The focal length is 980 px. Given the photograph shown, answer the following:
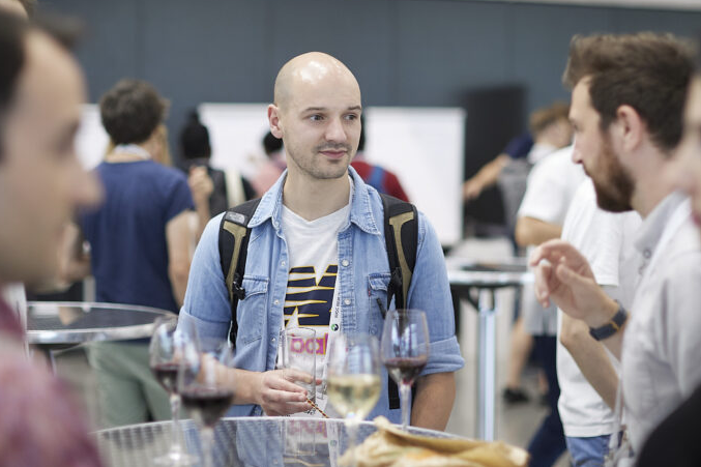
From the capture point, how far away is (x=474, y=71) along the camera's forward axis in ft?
32.3

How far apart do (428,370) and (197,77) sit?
7209 millimetres

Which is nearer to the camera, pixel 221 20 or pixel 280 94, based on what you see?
pixel 280 94

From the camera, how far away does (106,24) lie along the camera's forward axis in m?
9.04

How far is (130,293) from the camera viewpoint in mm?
4286

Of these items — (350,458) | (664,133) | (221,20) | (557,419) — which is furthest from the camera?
(221,20)

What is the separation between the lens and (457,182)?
9.71 meters

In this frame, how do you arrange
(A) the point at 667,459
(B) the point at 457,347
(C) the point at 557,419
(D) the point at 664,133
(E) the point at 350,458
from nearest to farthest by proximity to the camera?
1. (A) the point at 667,459
2. (E) the point at 350,458
3. (D) the point at 664,133
4. (B) the point at 457,347
5. (C) the point at 557,419

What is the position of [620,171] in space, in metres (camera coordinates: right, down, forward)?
(0.61, -0.14, 2.19)

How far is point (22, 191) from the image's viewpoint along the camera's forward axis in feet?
3.02

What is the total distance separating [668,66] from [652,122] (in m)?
0.13

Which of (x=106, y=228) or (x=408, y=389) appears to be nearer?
(x=408, y=389)

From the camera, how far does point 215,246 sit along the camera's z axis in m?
2.51

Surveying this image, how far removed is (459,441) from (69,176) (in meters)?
0.95

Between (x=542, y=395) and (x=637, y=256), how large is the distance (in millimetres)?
4516

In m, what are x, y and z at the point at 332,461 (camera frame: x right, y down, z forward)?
(-0.03, 0.43, 1.86)

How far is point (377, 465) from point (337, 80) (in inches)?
46.8

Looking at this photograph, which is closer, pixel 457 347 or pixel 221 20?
pixel 457 347

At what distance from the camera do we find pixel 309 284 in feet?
7.98

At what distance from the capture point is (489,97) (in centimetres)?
997

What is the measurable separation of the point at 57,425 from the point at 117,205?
347 centimetres

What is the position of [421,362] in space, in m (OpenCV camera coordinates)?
(0.14, 0.25, 1.89)

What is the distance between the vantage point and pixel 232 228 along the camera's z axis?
250 cm
